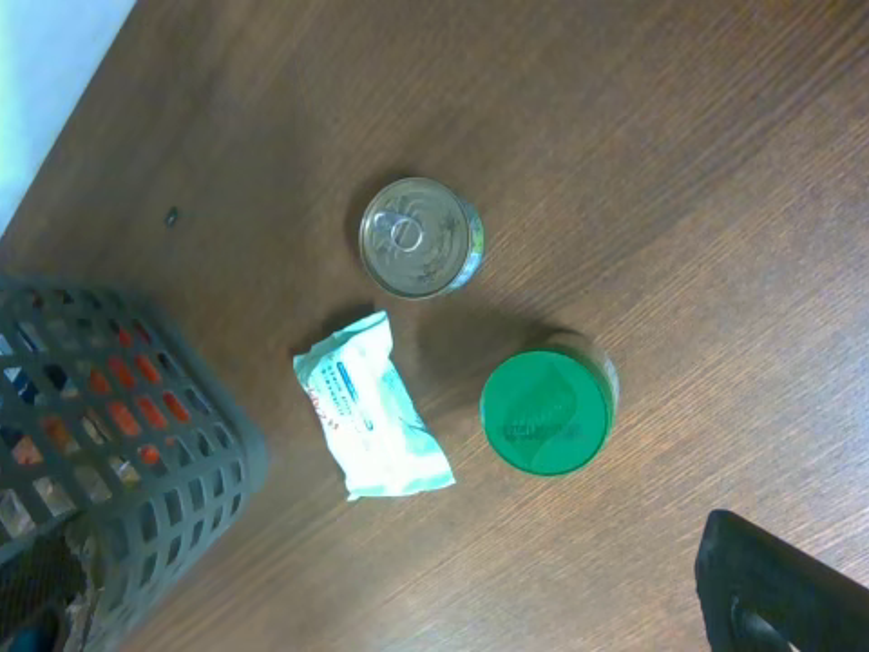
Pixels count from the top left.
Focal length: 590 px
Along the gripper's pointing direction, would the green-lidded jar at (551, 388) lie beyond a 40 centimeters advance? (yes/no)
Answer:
no
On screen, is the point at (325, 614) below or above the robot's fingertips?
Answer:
below
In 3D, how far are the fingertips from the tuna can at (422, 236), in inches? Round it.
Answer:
11
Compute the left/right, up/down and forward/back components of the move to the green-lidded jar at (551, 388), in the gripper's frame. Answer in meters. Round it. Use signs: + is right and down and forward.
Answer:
(0.07, 0.08, 0.18)
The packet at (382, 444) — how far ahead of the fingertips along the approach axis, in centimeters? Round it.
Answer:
24
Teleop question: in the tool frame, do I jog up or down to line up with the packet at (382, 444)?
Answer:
down
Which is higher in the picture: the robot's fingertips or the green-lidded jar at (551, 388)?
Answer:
the green-lidded jar at (551, 388)
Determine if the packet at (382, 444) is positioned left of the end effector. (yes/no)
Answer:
yes
